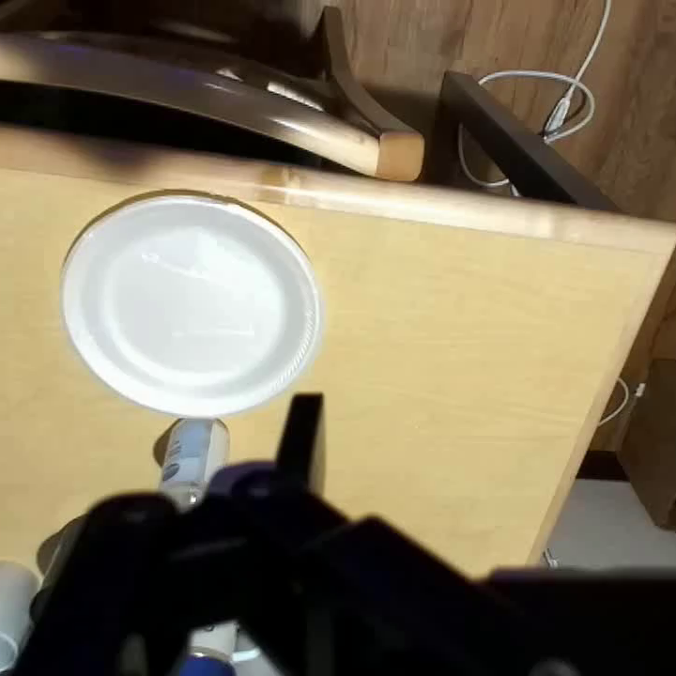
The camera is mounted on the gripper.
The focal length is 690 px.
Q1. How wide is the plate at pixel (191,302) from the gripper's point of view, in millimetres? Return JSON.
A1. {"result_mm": 222}

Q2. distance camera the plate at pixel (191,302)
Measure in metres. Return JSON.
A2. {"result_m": 0.607}

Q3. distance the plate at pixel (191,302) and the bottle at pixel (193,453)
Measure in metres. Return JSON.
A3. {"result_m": 0.138}

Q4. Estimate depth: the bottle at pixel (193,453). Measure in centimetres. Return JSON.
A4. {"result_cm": 62.6}

